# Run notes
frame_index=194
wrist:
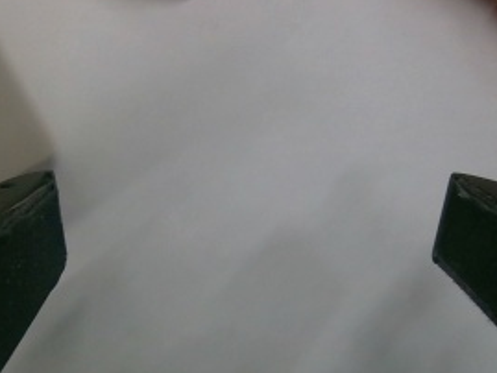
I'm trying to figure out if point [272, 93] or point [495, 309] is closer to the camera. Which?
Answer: point [495, 309]
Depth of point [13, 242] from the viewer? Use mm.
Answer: 71
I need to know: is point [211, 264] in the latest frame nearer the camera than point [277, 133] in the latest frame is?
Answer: Yes
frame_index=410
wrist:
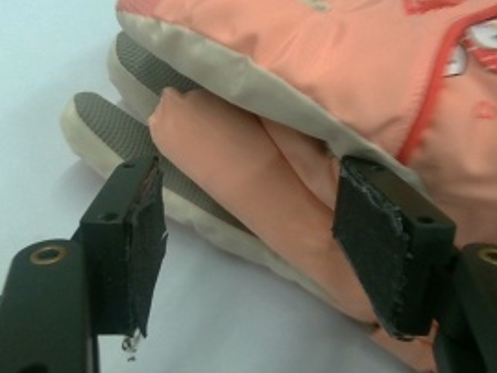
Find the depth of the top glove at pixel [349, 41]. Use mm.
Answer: 121
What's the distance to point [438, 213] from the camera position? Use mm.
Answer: 81
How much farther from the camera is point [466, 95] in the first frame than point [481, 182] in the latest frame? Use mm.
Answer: 63
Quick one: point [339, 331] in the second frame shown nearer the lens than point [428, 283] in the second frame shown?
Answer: No
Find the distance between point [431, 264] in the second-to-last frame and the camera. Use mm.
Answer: 126
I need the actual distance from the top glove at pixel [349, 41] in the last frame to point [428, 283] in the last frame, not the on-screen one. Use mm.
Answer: 74
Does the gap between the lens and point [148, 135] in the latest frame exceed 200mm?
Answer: No
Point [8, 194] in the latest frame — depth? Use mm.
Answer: 165
